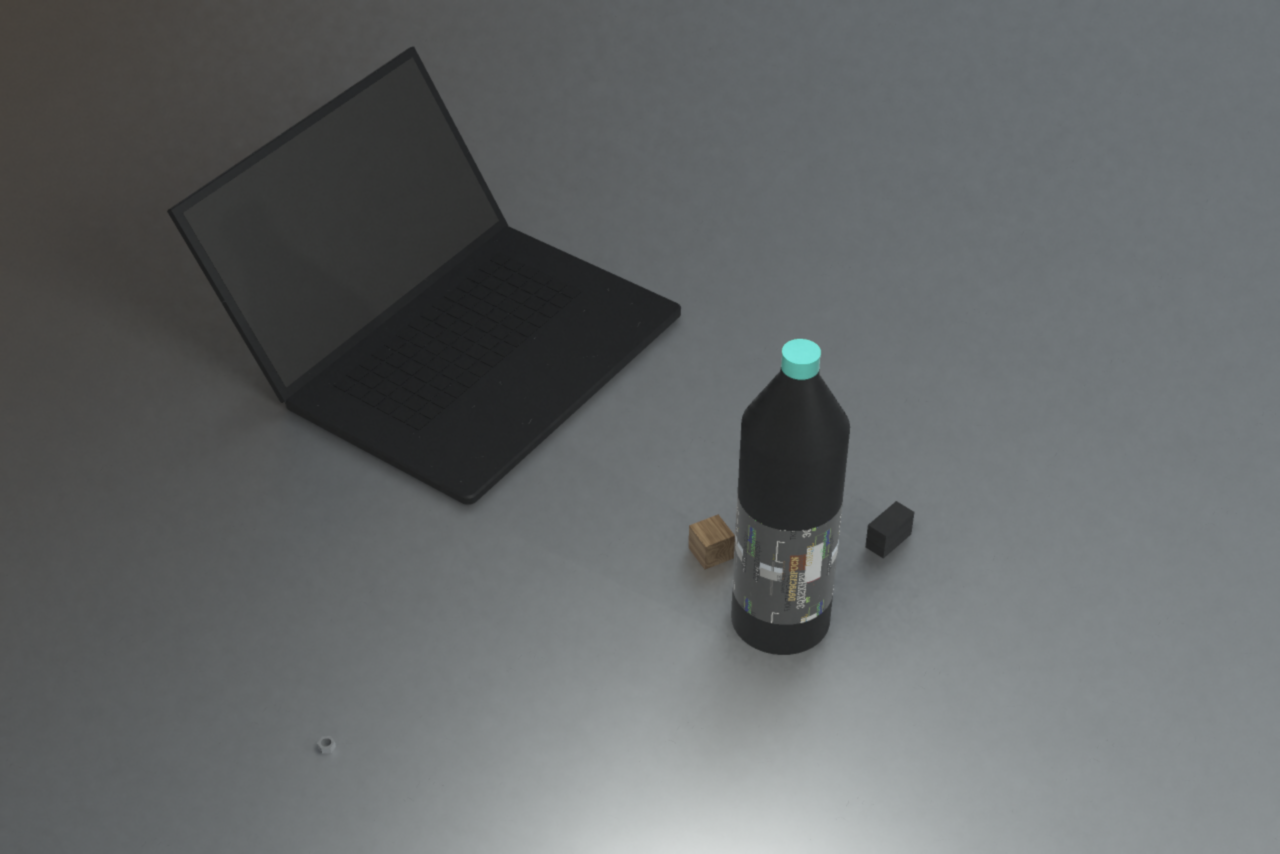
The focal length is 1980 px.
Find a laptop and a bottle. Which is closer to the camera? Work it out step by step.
Laptop: at (408, 289), depth ≈ 205.9 cm
Bottle: at (789, 507), depth ≈ 160.3 cm
Comparison: 160.3 < 205.9
Answer: bottle
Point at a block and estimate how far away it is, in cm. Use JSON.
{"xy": [711, 541], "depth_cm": 178.5}
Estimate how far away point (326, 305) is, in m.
1.987
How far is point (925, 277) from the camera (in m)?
2.112
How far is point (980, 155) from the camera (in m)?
2.276
